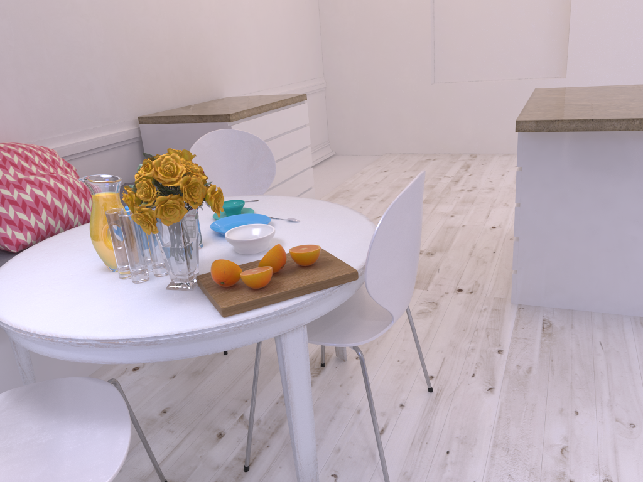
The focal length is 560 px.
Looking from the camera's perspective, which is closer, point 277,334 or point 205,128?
point 277,334

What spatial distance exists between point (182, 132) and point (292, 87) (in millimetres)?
2250

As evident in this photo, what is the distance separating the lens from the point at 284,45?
510cm

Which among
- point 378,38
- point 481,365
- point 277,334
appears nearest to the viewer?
point 277,334

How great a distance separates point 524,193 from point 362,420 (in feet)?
3.88

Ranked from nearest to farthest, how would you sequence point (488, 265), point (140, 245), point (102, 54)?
point (140, 245) < point (488, 265) < point (102, 54)

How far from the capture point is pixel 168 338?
46.2 inches

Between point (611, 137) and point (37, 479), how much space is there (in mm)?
2155

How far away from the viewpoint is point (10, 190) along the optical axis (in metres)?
2.24

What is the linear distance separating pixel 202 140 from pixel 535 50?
3948mm

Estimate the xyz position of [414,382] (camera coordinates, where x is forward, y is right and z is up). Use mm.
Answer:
(2014, 337, -512)

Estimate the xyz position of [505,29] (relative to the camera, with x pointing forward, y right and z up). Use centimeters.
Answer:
(525, 174, 199)

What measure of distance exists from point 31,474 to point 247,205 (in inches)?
46.8

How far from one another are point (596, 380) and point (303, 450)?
1.13 meters

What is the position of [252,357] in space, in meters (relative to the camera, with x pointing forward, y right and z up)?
(2.26, -0.28, -0.47)

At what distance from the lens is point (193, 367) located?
223cm

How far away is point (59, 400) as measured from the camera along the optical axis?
1.31 m

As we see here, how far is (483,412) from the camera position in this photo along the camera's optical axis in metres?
1.83

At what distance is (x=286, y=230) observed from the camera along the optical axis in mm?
1767

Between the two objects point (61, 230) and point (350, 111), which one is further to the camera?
point (350, 111)

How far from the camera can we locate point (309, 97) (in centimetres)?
566

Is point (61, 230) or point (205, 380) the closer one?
point (205, 380)

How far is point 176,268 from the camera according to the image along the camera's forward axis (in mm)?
1377
